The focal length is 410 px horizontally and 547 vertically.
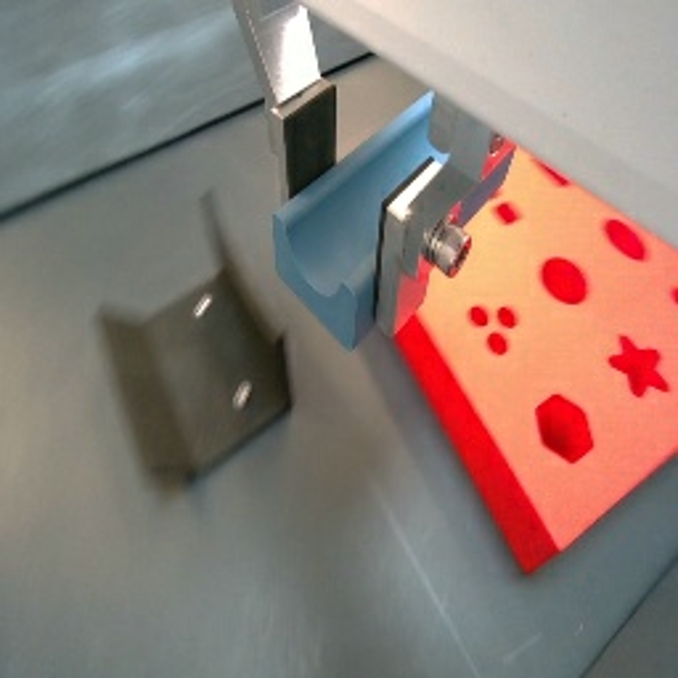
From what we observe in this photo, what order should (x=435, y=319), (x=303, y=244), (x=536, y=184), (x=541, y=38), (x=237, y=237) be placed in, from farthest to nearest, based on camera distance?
(x=237, y=237)
(x=536, y=184)
(x=435, y=319)
(x=303, y=244)
(x=541, y=38)

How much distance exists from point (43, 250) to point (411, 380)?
0.35 meters

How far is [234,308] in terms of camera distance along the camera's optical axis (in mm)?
350

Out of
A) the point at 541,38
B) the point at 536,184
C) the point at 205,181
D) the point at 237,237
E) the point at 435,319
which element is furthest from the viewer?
the point at 205,181

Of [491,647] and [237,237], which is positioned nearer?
[491,647]

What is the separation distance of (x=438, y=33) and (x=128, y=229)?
0.39m

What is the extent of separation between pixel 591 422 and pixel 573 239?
12.4 cm

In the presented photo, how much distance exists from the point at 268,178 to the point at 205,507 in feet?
0.85

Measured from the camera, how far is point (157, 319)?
13.62 inches

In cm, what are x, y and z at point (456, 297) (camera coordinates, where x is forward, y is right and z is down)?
(30.1, 9.2, -2.3)

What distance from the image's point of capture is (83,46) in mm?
416

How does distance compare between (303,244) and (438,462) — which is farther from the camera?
(438,462)

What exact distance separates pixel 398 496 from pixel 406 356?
0.280 ft

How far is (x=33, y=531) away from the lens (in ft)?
0.91

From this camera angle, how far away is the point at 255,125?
472 millimetres

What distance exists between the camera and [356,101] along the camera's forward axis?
1.615ft

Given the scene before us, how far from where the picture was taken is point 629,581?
0.27 meters

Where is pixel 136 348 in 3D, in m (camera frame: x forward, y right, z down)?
(0.317, -0.150, 0.005)

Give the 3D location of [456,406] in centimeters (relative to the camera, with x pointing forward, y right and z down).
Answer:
(28.4, 8.6, 3.5)

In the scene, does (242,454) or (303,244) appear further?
(242,454)

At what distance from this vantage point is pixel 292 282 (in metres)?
0.15

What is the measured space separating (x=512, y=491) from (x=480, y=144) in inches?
7.72

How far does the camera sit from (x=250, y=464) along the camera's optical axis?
0.30 metres
